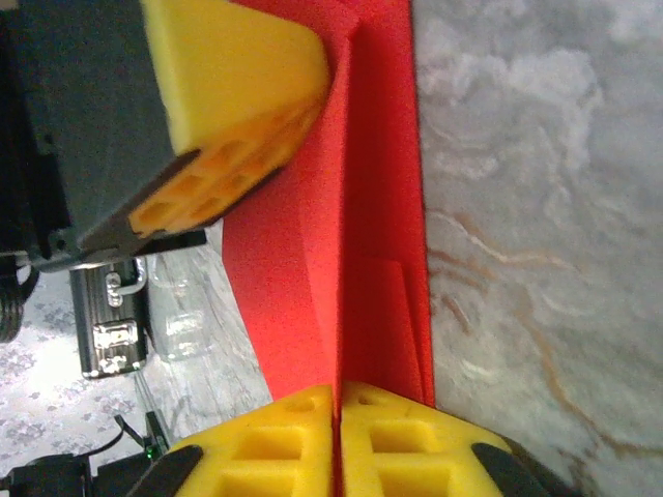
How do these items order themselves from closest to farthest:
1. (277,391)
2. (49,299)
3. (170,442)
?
1. (277,391)
2. (170,442)
3. (49,299)

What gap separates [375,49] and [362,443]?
0.076 metres

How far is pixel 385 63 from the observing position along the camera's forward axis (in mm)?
83

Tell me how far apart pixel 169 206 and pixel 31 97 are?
0.133ft

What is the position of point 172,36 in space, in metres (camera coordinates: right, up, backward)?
(-0.032, 0.042, -0.079)

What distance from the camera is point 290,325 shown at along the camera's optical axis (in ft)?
0.428

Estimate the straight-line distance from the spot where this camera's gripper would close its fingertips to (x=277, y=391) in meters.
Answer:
0.053

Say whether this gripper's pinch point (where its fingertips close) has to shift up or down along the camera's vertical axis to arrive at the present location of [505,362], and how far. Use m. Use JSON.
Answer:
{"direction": "up", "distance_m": 0.016}

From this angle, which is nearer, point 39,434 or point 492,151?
point 492,151

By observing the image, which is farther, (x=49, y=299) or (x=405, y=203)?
(x=49, y=299)

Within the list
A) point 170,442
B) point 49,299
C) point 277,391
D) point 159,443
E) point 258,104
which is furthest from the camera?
point 49,299

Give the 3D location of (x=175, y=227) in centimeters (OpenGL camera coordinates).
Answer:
(-4.6, 0.6, -11.7)

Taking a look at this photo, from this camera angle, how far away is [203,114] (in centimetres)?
8.1

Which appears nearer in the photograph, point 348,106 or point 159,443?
point 348,106

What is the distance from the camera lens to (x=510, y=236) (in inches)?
2.53

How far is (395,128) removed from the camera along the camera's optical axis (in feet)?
0.273

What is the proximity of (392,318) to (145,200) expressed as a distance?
6.1 centimetres

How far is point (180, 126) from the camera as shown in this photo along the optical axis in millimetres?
80

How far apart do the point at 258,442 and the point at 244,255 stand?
0.091 m

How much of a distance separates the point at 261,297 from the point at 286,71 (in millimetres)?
81

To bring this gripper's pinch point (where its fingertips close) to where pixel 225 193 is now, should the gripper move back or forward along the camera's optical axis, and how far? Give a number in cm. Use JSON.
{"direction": "forward", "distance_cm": 2.4}

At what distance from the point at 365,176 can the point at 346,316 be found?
0.034 metres

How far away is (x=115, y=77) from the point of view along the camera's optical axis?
0.083 meters

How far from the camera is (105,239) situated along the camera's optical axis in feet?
0.315

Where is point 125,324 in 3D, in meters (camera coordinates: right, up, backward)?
(-0.222, -0.081, -0.431)

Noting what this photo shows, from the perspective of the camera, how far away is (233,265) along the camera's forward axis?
0.162m

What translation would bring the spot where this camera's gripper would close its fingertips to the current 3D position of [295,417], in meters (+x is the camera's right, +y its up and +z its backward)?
(-0.008, 0.005, 0.020)
